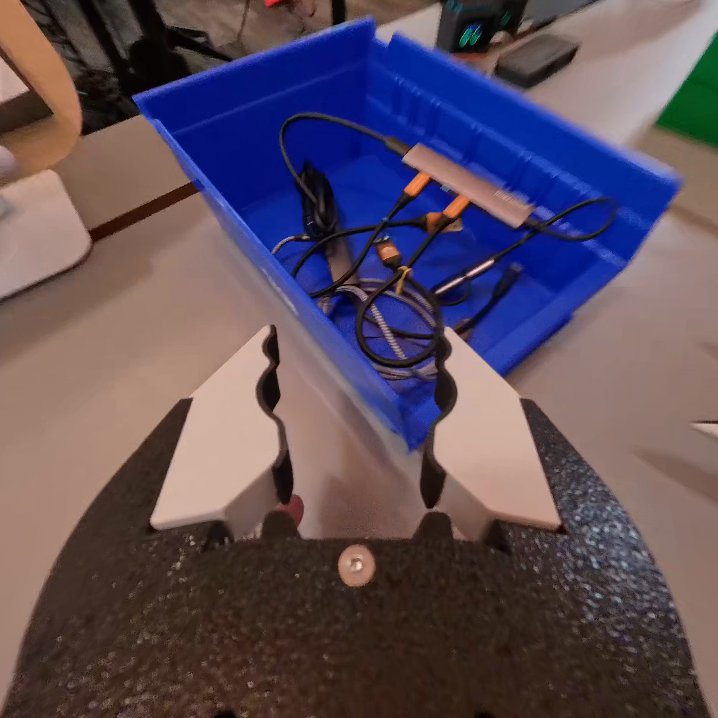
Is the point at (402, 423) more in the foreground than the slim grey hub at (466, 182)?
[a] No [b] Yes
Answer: [b] Yes
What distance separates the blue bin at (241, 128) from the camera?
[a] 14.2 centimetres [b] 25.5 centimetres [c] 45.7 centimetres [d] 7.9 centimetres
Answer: [b] 25.5 centimetres
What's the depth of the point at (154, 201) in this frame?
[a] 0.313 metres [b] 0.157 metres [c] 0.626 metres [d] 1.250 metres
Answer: [a] 0.313 metres
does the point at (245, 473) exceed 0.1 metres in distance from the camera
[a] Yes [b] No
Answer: [b] No
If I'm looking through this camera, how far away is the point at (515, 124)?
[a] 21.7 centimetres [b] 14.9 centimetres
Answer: [a] 21.7 centimetres
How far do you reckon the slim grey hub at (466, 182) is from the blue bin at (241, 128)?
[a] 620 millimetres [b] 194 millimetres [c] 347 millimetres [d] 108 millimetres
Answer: [b] 194 millimetres
